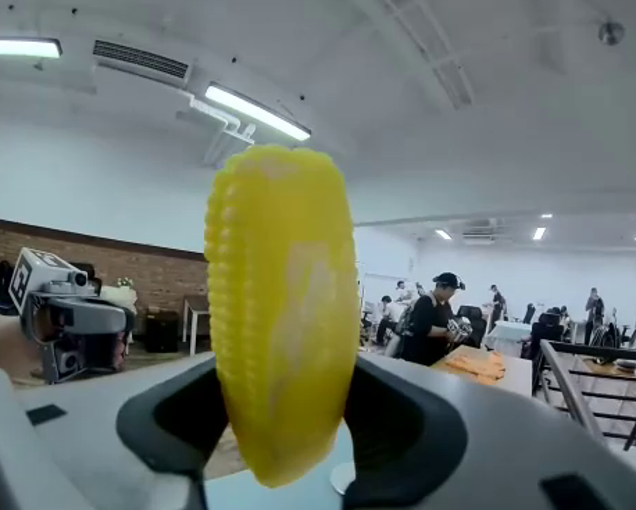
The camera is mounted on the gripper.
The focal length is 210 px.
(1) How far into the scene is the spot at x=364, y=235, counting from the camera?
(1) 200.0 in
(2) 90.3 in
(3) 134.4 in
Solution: (1)
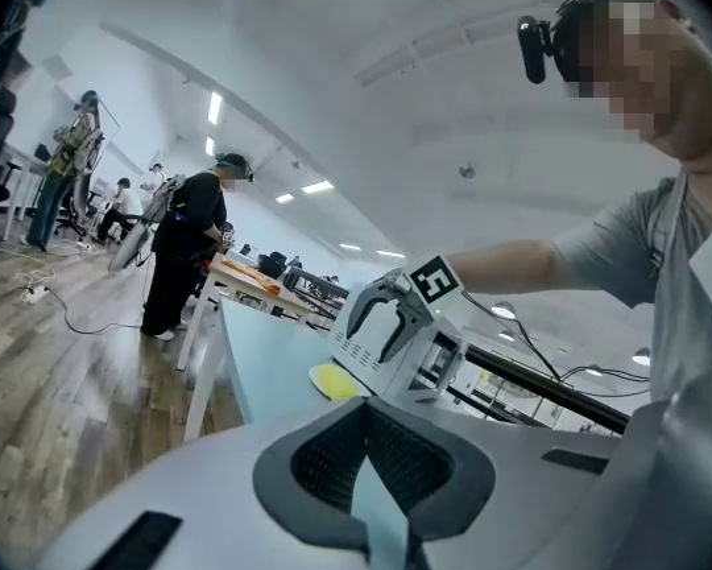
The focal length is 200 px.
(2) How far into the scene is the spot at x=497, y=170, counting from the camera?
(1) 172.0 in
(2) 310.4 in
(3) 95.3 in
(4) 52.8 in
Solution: (3)
